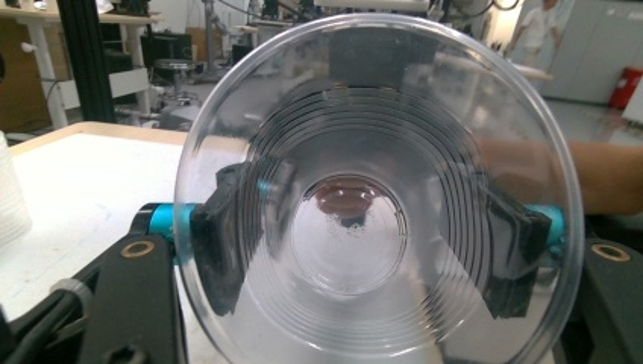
how much behind the spot at pixel (52, 156) is the spot at pixel (97, 34)
Tell me briefly. -> The gap is 682 mm.
How far into the scene is the spot at pixel (17, 99), counting from the camera? Tell me briefly. -> 2035 mm.
Of the spot at pixel (150, 112) and the spot at pixel (20, 290), is the latter farther from the camera? Answer yes or no. -> No
I wonder if the spot at pixel (360, 260) is further away from the camera than the spot at pixel (29, 249). Answer yes or no. -> No
How far is the spot at pixel (52, 156) away from the spot at pixel (29, 249)? Tell me briefly. -> Around 227 mm, point to point.
How far is the spot at pixel (150, 112) away from the spot at pixel (17, 99)? Tell me briefly. -> Somewhere around 775 mm.
Straight-line distance, the spot at pixel (97, 34) to the spot at pixel (20, 290)? Tell me briefly. -> Around 1207 mm, point to point.
